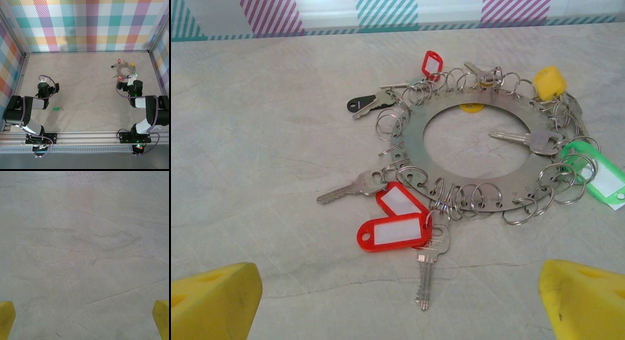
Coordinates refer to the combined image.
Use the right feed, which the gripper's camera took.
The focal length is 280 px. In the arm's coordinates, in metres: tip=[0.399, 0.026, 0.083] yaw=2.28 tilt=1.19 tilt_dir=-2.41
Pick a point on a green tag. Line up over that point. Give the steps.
Green tag: at (598, 177)
Where the gripper would land: (409, 327)
Error right in the image ≈ 0.129 m
Error up in the image ≈ 0.083 m
Image right, in the arm's axes = (cos(yaw), sin(yaw)) = (cos(2.28), sin(2.28)) = (-0.651, 0.759)
Image up, in the arm's axes = (-sin(yaw), cos(yaw)) = (-0.759, -0.651)
Move = error right × image right + error up × image up = 0.129 × (-0.651, 0.759) + 0.083 × (-0.759, -0.651) = (-0.147, 0.044) m
Target = tip + move = (0.399, 0.026) + (-0.147, 0.044) = (0.252, 0.070) m
Distance to move = √((-0.147)² + 0.044²) = 0.153 m
Lined up already (within 0.02 m)? 0.153 ≥ 0.02, so no
